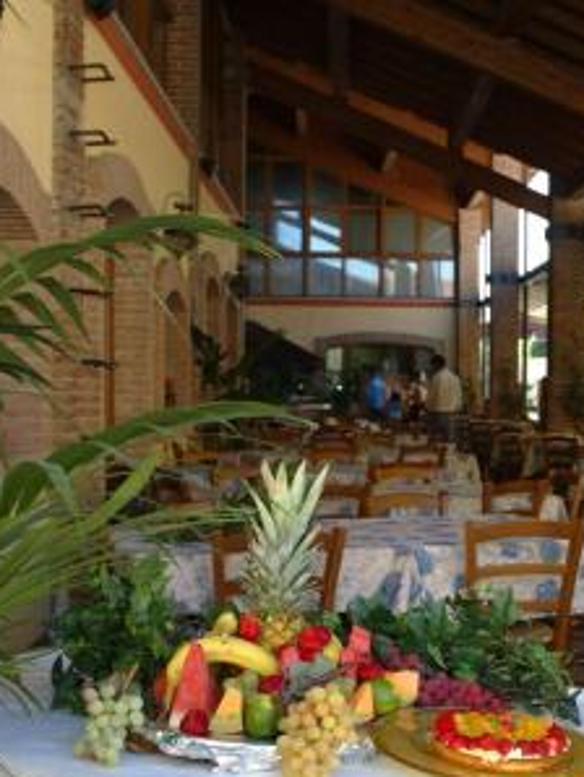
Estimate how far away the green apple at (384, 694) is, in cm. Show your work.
Edges: (380, 677), (380, 716)
Actual size ≈ 5.2 cm
Size in pixels = 716 - 677 = 39 px
Focal length ≈ 1340 px
Distance = focal length · actual size / size in pixels = 1340 · 5.2 / 39 = 178.7 cm
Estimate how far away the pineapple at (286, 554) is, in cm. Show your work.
Edges: (293, 463), (273, 648)
Actual size ≈ 27.2 cm
Size in pixels = √((293 - 273)² + (648 - 463)²) = 186 px
Distance = focal length · actual size / size in pixels = 1340 · 27.2 / 186 = 196.0 cm
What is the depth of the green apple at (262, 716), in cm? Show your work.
Edges: (262, 692), (262, 740)
Actual size ≈ 6.0 cm
Size in pixels = 740 - 692 = 48 px
Distance = focal length · actual size / size in pixels = 1340 · 6.0 / 48 = 167.5 cm
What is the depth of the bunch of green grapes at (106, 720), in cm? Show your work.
Edges: (110, 677), (110, 765)
Actual size ≈ 10.7 cm
Size in pixels = 765 - 677 = 88 px
Distance = focal length · actual size / size in pixels = 1340 · 10.7 / 88 = 162.9 cm
